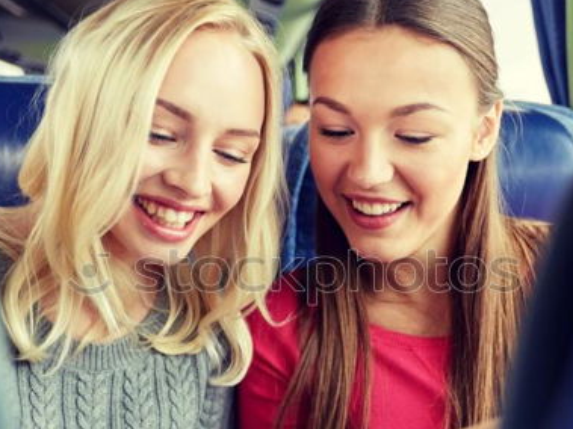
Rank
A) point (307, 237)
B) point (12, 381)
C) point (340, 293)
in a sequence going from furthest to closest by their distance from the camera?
1. point (307, 237)
2. point (340, 293)
3. point (12, 381)

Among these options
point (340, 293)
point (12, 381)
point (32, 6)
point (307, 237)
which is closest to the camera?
point (12, 381)

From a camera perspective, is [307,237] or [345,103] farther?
[307,237]

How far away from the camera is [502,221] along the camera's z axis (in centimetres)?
106

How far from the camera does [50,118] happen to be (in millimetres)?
928

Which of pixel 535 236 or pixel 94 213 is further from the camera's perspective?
pixel 535 236

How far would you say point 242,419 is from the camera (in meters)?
1.00

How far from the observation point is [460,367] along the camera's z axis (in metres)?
0.96

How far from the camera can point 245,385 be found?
0.99 meters

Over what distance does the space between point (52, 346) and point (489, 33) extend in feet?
1.90

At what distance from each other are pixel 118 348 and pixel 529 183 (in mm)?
671

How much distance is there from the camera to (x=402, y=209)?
1.00 metres

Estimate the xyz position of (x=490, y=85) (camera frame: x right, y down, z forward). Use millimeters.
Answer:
(229, -144, 1015)

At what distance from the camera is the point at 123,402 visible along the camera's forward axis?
0.90 metres

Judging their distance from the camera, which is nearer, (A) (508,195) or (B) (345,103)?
(B) (345,103)

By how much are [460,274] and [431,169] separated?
0.13 m

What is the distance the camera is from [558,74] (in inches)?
62.4

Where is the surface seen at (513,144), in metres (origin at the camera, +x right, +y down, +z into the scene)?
(0.32, -0.10, 1.27)

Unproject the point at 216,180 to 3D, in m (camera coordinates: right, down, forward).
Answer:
(-0.07, -0.03, 0.93)

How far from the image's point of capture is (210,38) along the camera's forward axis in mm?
913

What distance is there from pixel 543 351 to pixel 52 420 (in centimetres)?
71

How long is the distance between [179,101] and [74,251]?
0.18 meters

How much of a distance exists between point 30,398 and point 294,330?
0.30 m
